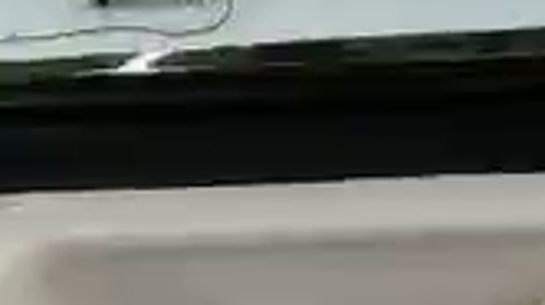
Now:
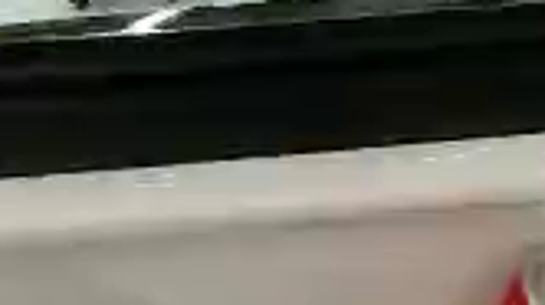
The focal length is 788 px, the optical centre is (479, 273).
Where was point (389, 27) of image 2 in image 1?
[458, 54]
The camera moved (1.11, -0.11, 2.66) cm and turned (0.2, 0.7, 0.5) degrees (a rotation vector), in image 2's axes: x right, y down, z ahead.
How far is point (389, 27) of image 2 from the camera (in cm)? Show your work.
Same point in image 1: (458, 54)
Lens distortion: small
With the camera's turn undone = (458, 54) rotated by (-0.2, -0.7, -0.5) degrees = (446, 57)
Disparity in x = 446 - 389 = 57 px
Pixels from centre = 446 - 479 = -33 px
Depth = (focal length · move right - pixels from centre · move ahead) / disparity = (788 · 1.11 - (-33) · 2.66) / 57 = (874.68 - (-87.78)) / 57 = 962.46 / 57 = 16.9 cm
